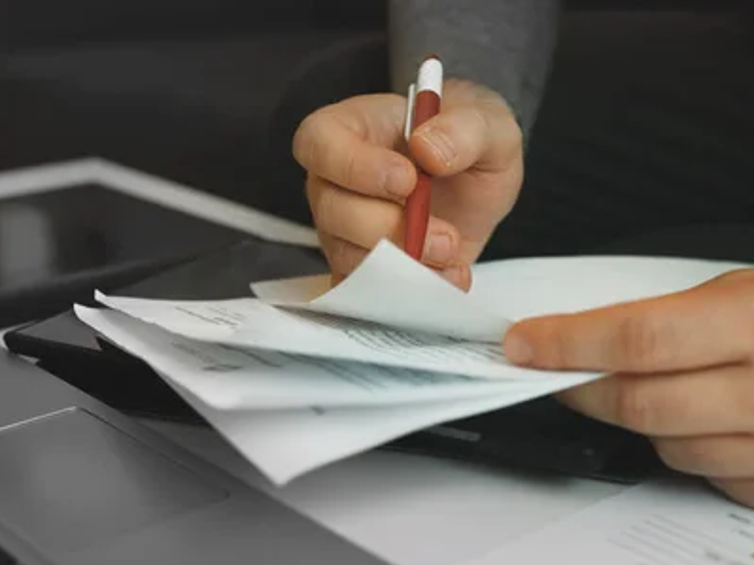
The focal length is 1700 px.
- distance between the sheet of paper at pixel (324,335) and the red pen at pixel (414,118): 15 centimeters
- the laptop trackpad range from camera: 55 centimeters
- the sheet of paper at pixel (324,335) z distance from camera: 57 centimeters
- d(the laptop trackpad at pixel (70,480), the point at (214,564)): 7 centimeters
